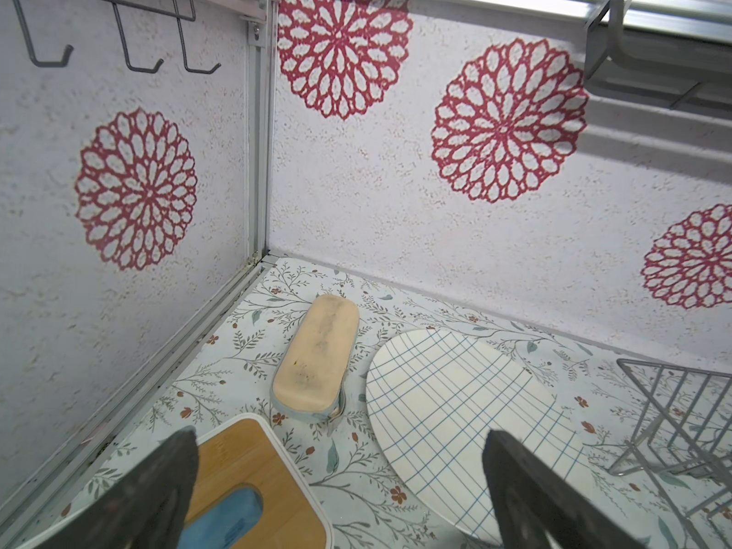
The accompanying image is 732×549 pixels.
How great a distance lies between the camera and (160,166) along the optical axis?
1.121ft

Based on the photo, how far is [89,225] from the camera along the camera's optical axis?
27.3 cm

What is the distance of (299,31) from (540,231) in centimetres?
48.7

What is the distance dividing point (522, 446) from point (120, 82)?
0.392m

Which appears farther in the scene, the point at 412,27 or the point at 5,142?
the point at 412,27

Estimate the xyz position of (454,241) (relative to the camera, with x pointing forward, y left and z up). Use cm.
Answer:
(57.2, -15.5, 5.6)

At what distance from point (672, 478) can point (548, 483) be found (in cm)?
46.7

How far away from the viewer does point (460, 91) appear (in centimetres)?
46.3

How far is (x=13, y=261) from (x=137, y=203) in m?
0.124

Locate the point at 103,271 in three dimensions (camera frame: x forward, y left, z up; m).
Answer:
(0.301, 0.278, 0.003)

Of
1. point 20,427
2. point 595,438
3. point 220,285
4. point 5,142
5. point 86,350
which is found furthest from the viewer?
point 220,285

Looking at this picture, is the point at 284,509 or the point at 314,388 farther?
the point at 314,388

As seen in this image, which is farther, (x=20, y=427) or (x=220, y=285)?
(x=220, y=285)

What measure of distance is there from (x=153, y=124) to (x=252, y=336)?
0.264m

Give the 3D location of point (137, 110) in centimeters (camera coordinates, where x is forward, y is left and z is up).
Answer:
(29.5, 23.5, 15.8)

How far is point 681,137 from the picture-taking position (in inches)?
17.82

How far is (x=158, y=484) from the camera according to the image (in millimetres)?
70

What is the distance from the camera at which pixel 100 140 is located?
0.865ft

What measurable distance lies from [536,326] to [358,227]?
14.44 inches

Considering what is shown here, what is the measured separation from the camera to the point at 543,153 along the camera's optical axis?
1.594ft

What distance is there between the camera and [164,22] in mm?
298

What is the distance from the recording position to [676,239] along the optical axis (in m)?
0.514

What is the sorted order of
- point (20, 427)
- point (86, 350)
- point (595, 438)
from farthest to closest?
point (595, 438), point (86, 350), point (20, 427)
